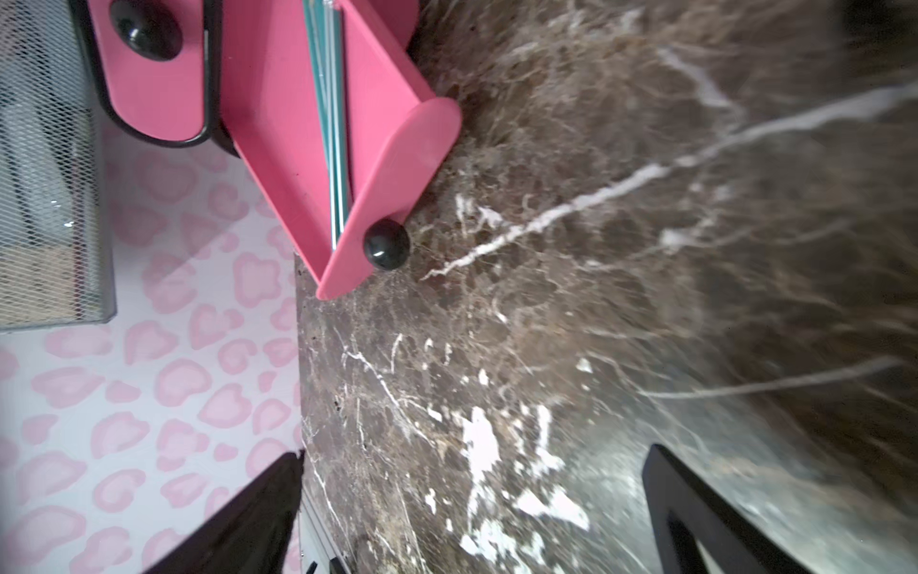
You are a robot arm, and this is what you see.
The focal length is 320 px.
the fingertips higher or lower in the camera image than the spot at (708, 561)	higher
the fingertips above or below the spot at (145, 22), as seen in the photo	below
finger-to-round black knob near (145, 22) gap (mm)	273
